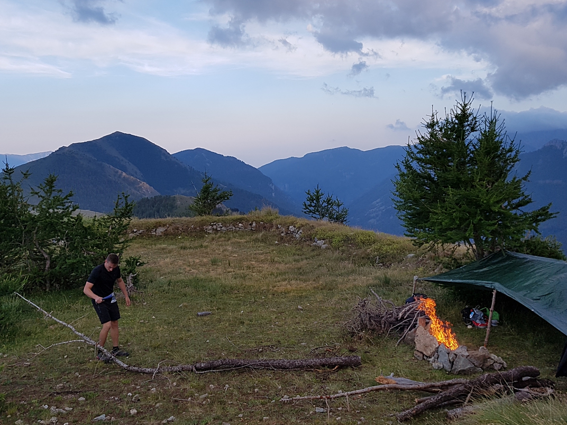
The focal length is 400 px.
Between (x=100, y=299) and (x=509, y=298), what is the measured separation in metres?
9.93

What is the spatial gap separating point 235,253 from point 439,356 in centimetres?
1595

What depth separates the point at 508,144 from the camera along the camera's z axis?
38.0 ft

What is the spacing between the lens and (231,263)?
19537 mm

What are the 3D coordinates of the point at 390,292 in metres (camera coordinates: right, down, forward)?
(3.56, 2.66, 13.02)

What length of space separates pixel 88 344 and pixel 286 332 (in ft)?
14.5

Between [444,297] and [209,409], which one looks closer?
[209,409]

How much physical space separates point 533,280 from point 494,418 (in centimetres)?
568

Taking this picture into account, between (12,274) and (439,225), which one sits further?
(12,274)

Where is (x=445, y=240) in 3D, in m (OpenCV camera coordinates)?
(4.50, 0.78, 10.91)

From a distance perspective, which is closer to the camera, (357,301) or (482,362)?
(482,362)

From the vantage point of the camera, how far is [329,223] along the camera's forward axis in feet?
86.7

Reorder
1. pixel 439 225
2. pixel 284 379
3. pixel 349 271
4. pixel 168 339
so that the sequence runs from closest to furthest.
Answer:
pixel 284 379 < pixel 168 339 < pixel 439 225 < pixel 349 271

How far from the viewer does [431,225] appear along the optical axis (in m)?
11.8

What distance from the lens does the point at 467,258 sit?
13.8m

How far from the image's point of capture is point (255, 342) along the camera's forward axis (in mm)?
8893

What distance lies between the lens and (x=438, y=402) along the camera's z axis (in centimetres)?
548

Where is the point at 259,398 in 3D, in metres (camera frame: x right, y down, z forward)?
(-0.37, 2.93, 6.16)

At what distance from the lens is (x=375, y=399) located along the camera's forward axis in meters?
6.07

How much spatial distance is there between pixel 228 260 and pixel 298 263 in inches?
142

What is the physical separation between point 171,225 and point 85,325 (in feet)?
61.9

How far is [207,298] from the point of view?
13.1 m

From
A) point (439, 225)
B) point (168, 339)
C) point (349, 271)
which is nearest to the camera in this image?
point (168, 339)
